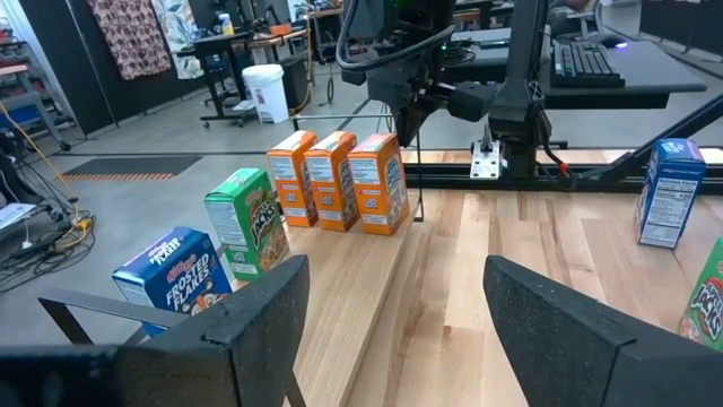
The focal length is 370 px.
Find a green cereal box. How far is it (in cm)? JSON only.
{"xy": [242, 209], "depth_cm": 40.8}
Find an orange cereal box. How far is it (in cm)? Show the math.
Position in the image: (289, 170)
Edges: (292, 135), (293, 225)
Size in pixels = √((293 - 292)² + (225 - 135)²) = 90 px
Physical size ≈ 13.4 cm
Depth = focal length · physical size / size in pixels = 370 · 13.4 / 90 = 55.1 cm
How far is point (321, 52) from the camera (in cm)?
557.5
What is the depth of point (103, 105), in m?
4.772
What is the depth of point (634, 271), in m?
0.448
